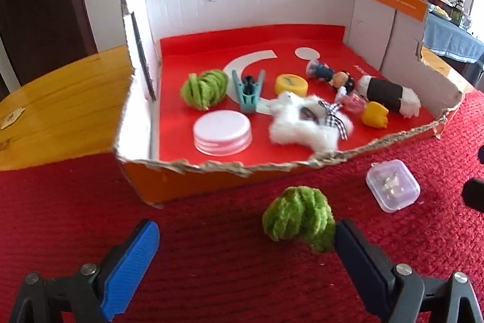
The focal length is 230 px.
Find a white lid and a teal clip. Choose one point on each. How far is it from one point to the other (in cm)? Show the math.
White lid: at (222, 131), depth ≈ 13.4 cm
Teal clip: at (249, 92), depth ≈ 17.7 cm
Difference across the image ≈ 4.0 cm
Depth difference = 17.7 − 13.4 = 4.3 cm
Total distance = √(difference across the image² + depth difference²) = √(4.0² + 4.3²) = 5.9 cm
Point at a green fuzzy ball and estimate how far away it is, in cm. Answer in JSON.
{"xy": [297, 223], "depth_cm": 9.6}
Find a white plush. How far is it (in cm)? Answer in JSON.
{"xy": [305, 124], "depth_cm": 13.4}
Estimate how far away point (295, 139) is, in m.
0.135
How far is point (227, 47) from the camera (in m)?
0.235
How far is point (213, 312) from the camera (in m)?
0.086
